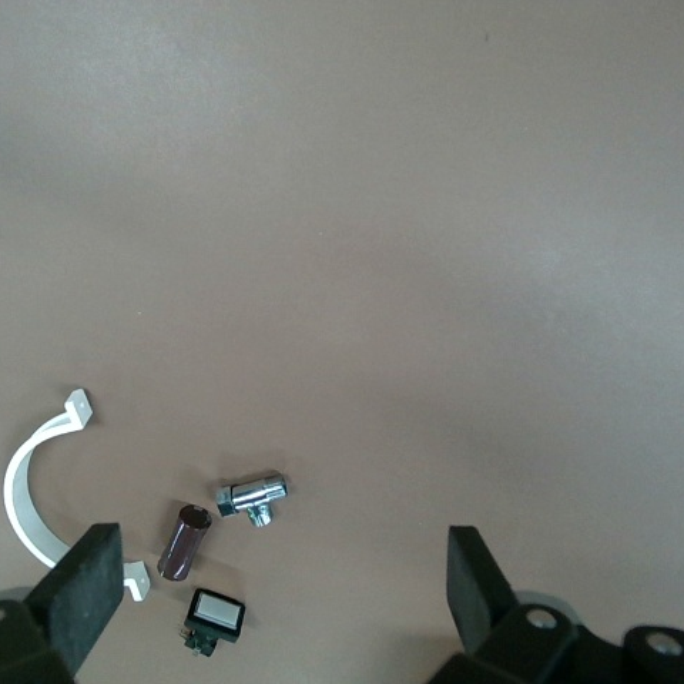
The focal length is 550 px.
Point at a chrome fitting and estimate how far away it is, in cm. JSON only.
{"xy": [250, 498], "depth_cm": 46.2}
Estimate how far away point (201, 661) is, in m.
0.541
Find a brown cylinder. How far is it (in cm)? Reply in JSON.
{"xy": [193, 523], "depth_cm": 46.7}
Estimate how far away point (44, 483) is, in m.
0.481
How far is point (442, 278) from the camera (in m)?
0.421
